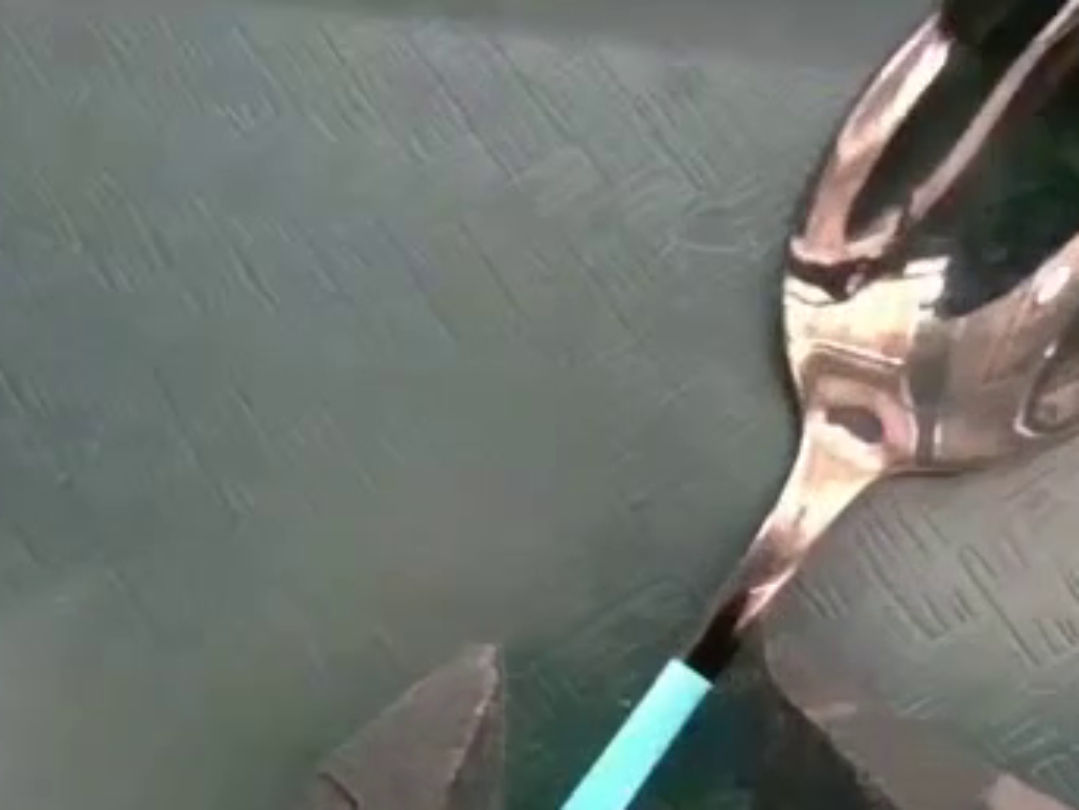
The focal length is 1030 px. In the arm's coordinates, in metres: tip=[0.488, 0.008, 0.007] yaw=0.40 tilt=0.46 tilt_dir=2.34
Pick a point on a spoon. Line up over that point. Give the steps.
Spoon: pixel (1058, 183)
Going straight down, the gripper lands at: (651, 701)
Offset right in the image: about 0.044 m
Offset up in the image: about 0.055 m
Image right, in the arm's axes = (cos(yaw), sin(yaw)) = (cos(0.40), sin(0.40)) = (0.921, 0.389)
Image up, in the arm's axes = (-sin(yaw), cos(yaw)) = (-0.389, 0.921)
Move = offset right * image right + offset up * image up = 0.044 * (0.921, 0.389) + 0.055 * (-0.389, 0.921) = (0.019, 0.068) m
New position = tip + move = (0.488, 0.008) + (0.019, 0.068) = (0.507, 0.076) m
Distance to move = sqrt(0.019^2 + 0.068^2) = 0.071 m
Lined up before moving (within 0.02 m)? 0.071 >= 0.02, so no
